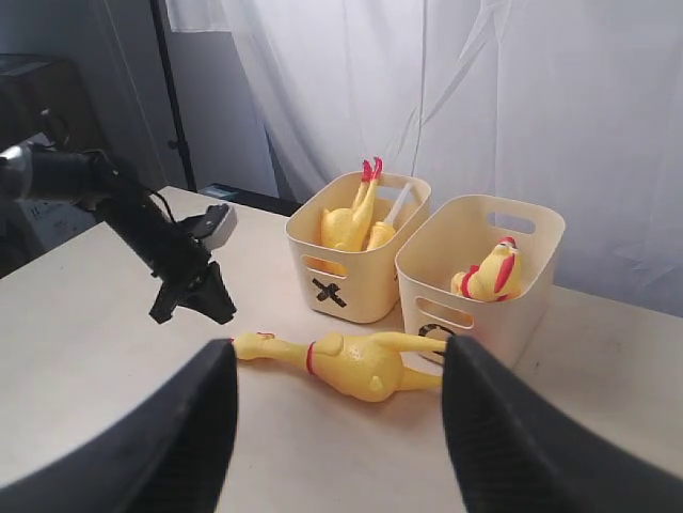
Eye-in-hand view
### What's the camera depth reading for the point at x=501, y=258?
Around 0.502 meters

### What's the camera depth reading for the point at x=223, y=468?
Around 0.106 meters

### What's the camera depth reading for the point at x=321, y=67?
Around 1.087 meters

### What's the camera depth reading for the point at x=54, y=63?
Around 1.863 meters

